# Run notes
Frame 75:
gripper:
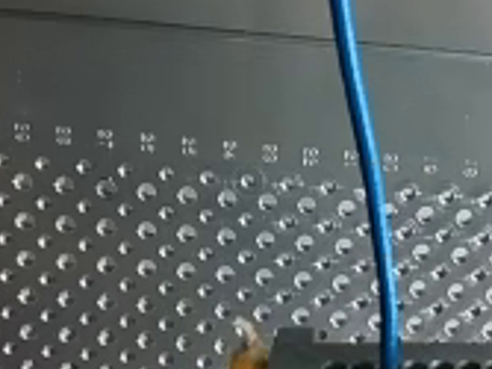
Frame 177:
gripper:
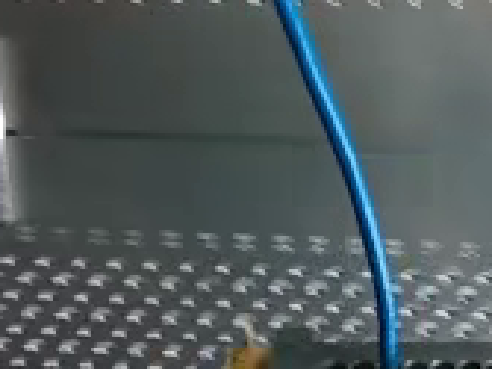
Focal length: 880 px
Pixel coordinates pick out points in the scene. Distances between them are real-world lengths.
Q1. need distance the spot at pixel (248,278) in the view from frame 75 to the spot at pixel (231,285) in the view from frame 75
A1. 1.0 centimeters.

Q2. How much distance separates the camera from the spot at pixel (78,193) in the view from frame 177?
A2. 49.6 centimeters.

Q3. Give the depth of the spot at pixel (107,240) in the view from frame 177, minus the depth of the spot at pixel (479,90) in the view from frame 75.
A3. 7.8 centimeters.

